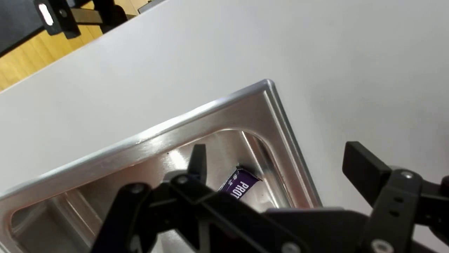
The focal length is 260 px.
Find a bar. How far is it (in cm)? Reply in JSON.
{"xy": [242, 182], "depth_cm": 31.6}
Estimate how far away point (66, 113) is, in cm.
30.4
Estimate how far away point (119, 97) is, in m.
0.291
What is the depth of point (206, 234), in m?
0.100
